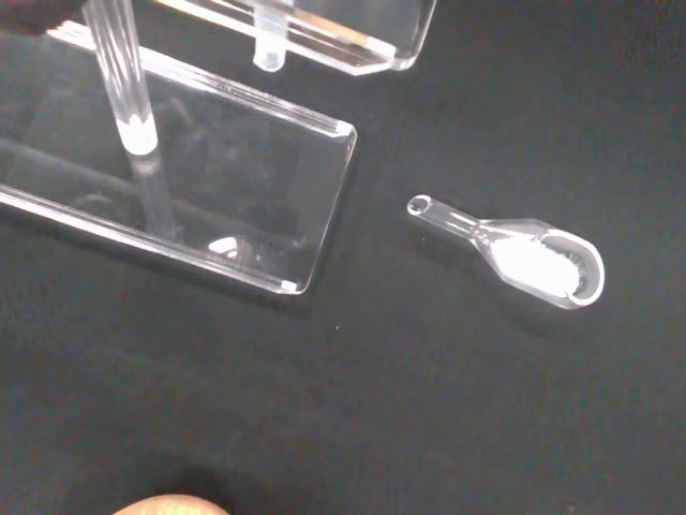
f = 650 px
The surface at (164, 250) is 0 centimeters above the table.
